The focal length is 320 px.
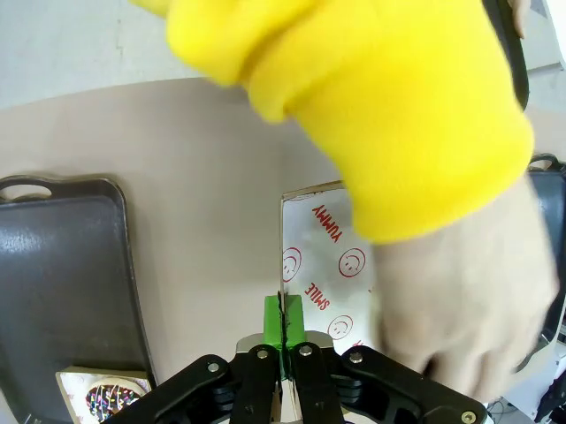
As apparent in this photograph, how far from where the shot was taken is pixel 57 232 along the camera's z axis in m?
0.313

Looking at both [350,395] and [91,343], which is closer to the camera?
[350,395]

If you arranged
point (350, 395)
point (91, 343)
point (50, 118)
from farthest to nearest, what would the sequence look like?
point (91, 343), point (50, 118), point (350, 395)

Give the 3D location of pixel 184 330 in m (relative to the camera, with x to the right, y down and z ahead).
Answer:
(-0.118, 0.137, 0.355)

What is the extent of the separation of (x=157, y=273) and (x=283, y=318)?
0.847ft

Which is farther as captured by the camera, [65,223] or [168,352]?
[168,352]

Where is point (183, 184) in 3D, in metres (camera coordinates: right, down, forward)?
(-0.108, -0.035, 0.335)

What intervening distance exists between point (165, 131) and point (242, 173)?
0.098m

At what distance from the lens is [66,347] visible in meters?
0.326

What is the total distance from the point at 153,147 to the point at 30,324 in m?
0.294

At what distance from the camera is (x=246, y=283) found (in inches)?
14.21

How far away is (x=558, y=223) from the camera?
1.505 feet

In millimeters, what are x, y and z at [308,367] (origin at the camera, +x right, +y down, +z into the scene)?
(8, 49, 96)

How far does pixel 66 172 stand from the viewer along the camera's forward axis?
30.8 cm

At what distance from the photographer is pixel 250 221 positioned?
353mm

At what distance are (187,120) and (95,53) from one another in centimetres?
29.8

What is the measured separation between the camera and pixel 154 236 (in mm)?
336

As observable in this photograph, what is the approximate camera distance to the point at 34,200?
30.2 cm

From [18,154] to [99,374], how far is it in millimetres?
290

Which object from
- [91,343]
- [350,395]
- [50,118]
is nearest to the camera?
[350,395]

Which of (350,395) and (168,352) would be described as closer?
(350,395)

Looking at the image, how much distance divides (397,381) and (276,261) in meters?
0.280

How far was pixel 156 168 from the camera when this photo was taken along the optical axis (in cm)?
32.8
